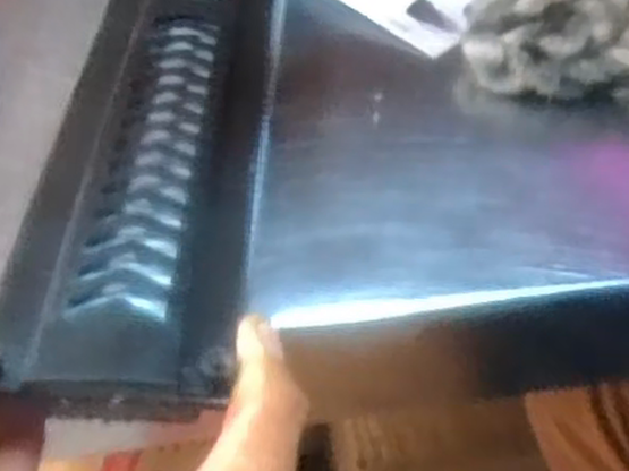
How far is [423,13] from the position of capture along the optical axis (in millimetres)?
410

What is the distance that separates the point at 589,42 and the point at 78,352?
9.74 inches

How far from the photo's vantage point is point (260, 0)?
0.529 meters

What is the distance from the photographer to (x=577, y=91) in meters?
0.365

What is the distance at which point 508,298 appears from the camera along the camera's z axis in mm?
290

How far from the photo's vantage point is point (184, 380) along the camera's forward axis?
0.233 metres

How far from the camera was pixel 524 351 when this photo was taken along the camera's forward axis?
1.015 ft

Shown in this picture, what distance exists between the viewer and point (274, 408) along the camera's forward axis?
22.6 cm

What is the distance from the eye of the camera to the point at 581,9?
381mm

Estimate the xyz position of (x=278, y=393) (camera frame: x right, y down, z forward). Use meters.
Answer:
(-0.009, 0.039, 0.230)

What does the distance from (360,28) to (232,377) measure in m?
0.223

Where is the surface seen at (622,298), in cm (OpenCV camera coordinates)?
(10.4, 2.1, 30.0)

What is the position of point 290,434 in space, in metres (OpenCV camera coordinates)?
(-0.005, 0.048, 0.224)

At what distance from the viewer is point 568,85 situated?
14.29 inches
